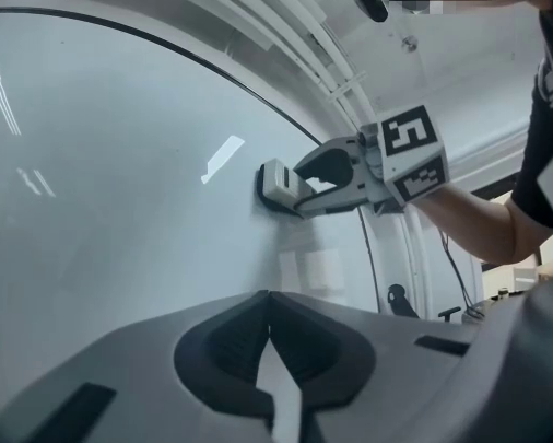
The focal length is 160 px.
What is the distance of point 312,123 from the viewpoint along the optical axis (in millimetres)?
1414

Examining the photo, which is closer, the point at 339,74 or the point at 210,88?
the point at 210,88

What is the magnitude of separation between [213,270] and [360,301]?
0.383m

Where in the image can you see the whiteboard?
(83, 202)

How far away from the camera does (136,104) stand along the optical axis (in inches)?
4.75

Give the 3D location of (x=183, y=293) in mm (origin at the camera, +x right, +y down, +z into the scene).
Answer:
(-80, 64, 126)

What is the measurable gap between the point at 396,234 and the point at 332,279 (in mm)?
1853

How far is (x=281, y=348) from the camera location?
91 mm

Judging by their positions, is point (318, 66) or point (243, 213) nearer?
point (243, 213)

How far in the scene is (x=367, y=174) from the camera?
180 mm

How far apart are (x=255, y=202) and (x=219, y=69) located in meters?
0.270

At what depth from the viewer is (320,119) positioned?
1633mm

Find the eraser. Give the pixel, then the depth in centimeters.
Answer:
[278, 185], 19.7 centimeters

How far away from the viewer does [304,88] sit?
163.1 centimetres

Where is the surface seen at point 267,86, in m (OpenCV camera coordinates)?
(-0.061, -1.006, 1.011)

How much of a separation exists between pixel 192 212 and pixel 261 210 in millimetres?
92

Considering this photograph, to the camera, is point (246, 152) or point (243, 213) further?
point (246, 152)

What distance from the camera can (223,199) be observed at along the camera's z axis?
18.0 cm

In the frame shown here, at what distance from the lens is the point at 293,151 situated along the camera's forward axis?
0.324m
